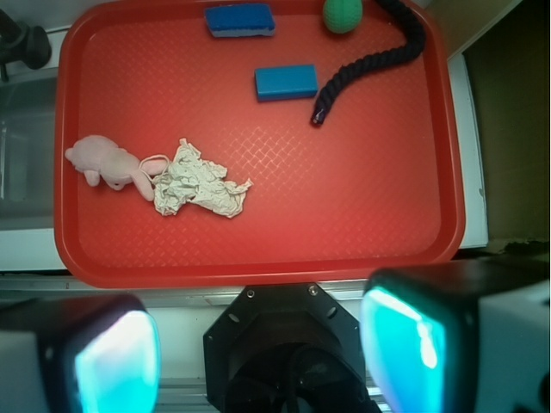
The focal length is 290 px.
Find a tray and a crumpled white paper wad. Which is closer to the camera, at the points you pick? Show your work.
Tray: at (362, 197), depth ≈ 28.7 cm
Crumpled white paper wad: at (201, 183), depth ≈ 25.3 cm
Depths: 25.3 < 28.7
Answer: crumpled white paper wad
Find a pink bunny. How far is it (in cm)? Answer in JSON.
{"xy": [105, 162], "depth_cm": 24.6}
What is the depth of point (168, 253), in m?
0.277
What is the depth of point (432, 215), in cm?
28.8
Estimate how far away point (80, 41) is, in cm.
28.2
